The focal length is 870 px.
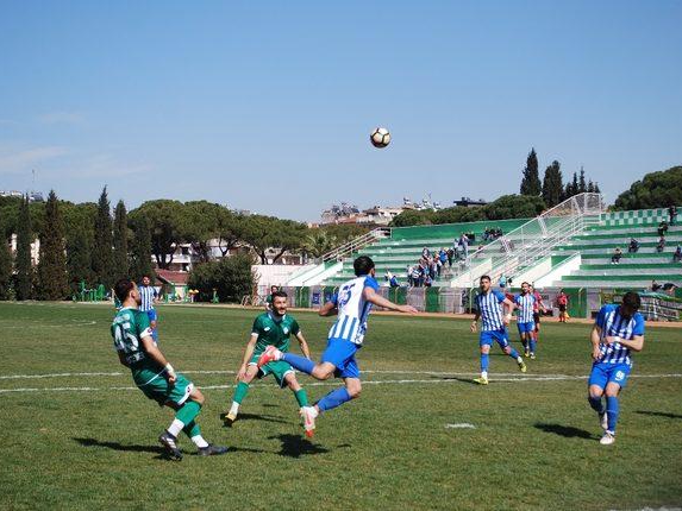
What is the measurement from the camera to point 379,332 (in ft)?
117

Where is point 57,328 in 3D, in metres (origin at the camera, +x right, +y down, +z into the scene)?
(-11.68, 3.02, 35.89)

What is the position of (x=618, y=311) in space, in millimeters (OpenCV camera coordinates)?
(3702, 755, 11493)

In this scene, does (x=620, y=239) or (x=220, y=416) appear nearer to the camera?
(x=220, y=416)

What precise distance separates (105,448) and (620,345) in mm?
6601

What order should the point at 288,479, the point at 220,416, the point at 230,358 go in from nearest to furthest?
1. the point at 288,479
2. the point at 220,416
3. the point at 230,358

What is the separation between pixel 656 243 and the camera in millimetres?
57055

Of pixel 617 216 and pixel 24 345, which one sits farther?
pixel 617 216

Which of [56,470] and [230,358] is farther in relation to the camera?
[230,358]

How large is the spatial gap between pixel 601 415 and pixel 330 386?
660cm

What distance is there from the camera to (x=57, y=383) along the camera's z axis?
1644 centimetres

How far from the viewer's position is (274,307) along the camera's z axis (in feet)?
42.5

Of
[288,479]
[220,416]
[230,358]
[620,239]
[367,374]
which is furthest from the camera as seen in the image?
[620,239]

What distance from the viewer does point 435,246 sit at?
76306 mm

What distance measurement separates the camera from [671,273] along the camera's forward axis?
5163cm

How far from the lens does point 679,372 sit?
20.1 meters

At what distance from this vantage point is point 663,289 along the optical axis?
48.0m

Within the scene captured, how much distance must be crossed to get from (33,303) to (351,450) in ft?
242

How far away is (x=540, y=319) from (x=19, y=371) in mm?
36965

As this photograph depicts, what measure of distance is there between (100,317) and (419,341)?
77.6 feet

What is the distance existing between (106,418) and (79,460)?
282 centimetres

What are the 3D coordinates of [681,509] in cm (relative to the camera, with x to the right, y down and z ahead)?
(303, 226, 766)

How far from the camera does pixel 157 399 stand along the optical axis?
984cm
